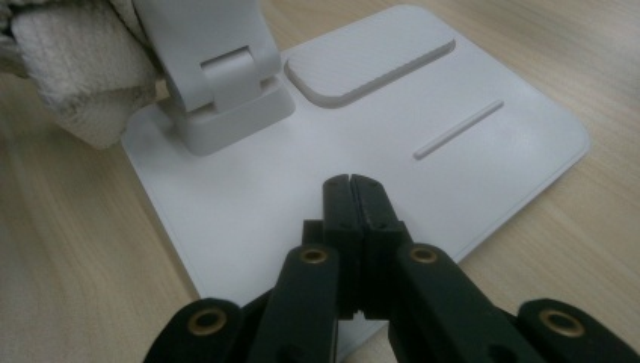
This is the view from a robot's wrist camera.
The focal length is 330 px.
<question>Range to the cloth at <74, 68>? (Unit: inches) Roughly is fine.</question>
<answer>4 in.</answer>
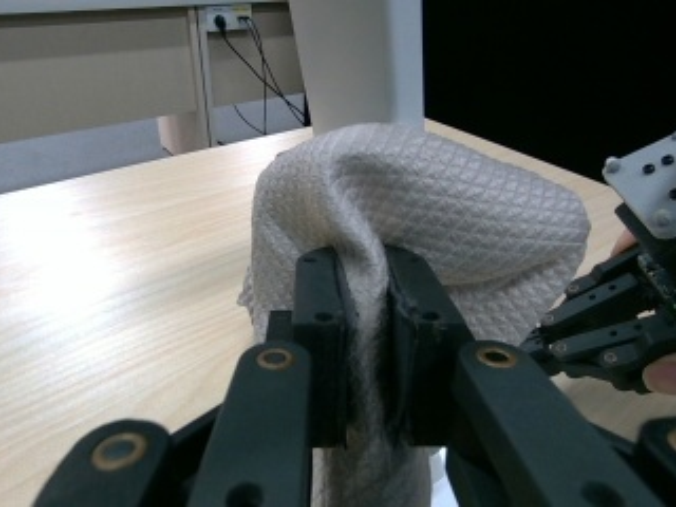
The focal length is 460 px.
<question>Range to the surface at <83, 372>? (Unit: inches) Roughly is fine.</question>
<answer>11 in.</answer>
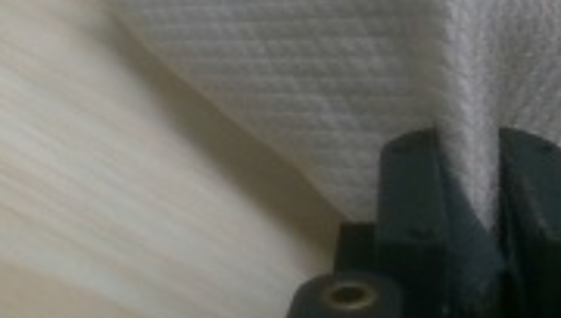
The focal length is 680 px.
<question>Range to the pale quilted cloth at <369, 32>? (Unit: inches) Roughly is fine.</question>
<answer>4 in.</answer>
